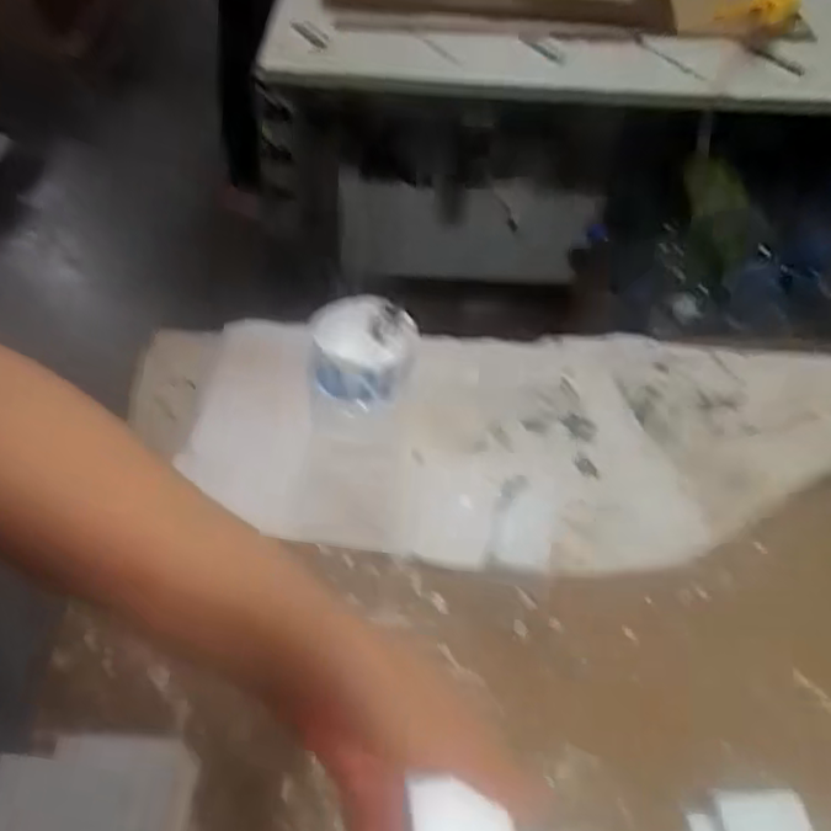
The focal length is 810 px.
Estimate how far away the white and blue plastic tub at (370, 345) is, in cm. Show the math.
Edge pixels: (363, 295), (363, 408)
Actual size ≈ 7.4 cm
Size in the image = 408 - 295 = 113 px
Depth = focal length × actual size / size in the image = 810 × 7.4 / 113 = 53.0 cm
